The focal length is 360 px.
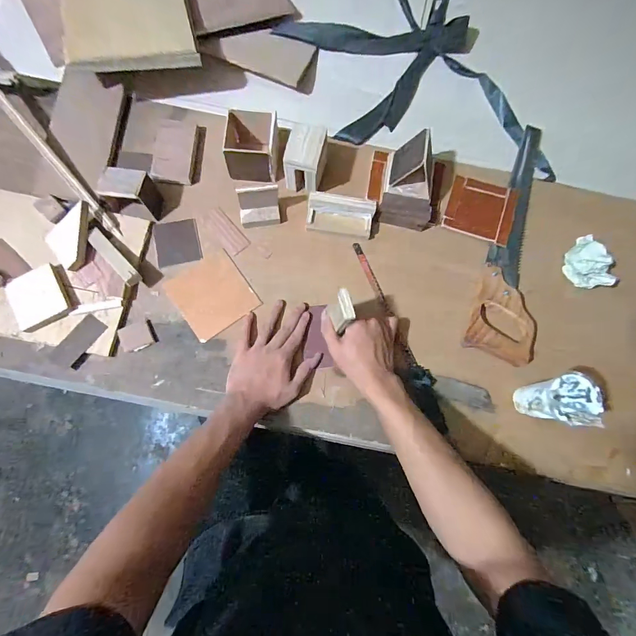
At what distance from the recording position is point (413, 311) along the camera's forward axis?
1.964 ft

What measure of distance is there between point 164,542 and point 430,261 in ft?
1.70

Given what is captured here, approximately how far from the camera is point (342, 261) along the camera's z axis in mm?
574

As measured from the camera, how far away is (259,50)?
2.098 ft

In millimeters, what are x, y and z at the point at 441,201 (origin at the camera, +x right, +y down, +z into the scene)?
(208, -194, 616)

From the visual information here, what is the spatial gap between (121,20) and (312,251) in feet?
1.39

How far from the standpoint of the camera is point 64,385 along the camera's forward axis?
1.637ft

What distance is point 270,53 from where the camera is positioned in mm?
645

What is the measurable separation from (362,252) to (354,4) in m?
0.46

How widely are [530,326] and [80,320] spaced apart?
0.67m

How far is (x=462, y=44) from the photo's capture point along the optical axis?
67.0 cm

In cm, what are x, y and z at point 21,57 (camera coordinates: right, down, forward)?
(-48.8, -42.6, 61.0)

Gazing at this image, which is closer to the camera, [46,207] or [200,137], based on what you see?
[46,207]

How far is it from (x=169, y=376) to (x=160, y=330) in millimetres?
70

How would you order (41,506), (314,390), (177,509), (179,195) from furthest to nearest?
(41,506) > (179,195) > (314,390) > (177,509)

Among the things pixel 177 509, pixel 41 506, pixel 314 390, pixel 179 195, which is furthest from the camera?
pixel 41 506

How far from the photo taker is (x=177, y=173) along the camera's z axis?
578 millimetres

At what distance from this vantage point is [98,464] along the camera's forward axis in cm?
127.2

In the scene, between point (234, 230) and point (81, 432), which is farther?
point (81, 432)

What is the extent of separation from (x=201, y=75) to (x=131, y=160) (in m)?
0.19

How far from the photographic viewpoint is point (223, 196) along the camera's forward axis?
58.7 cm

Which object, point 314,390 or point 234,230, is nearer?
point 314,390

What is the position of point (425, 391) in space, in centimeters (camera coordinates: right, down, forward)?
(15.7, 11.0, 51.8)
